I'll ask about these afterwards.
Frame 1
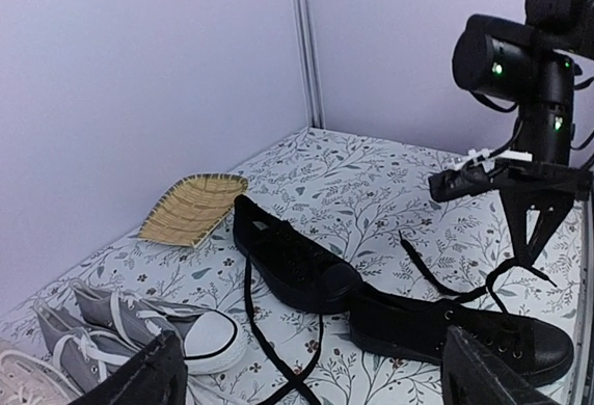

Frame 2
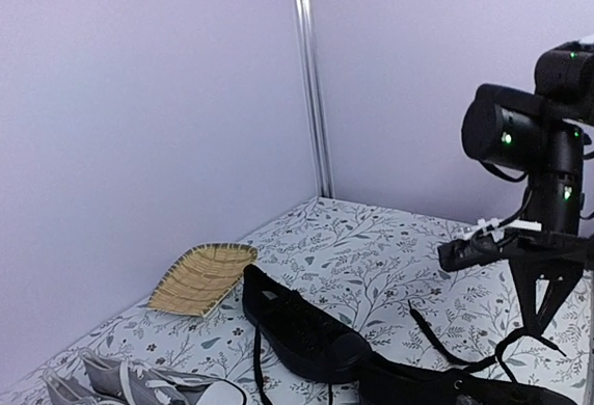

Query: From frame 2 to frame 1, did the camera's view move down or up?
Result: Down
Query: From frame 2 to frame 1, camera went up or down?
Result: Down
